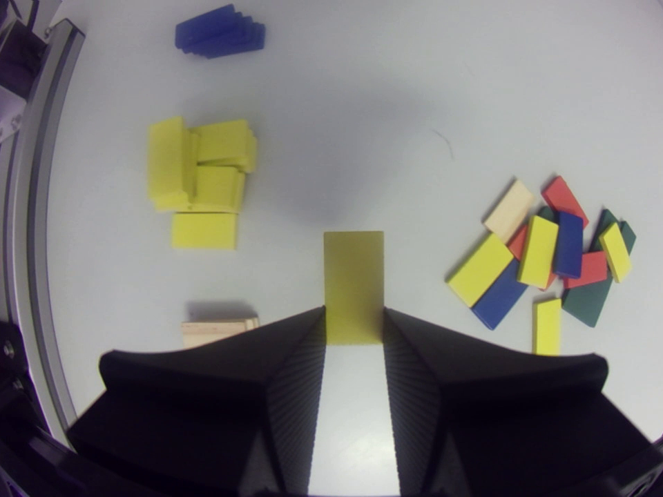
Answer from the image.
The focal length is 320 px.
Pixel (x=141, y=293) sits 18 cm from the camera.
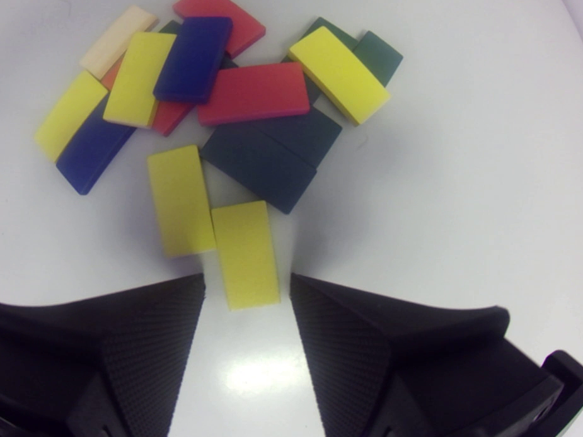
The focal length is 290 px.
Pixel (x=87, y=241) sits 10 cm from the camera.
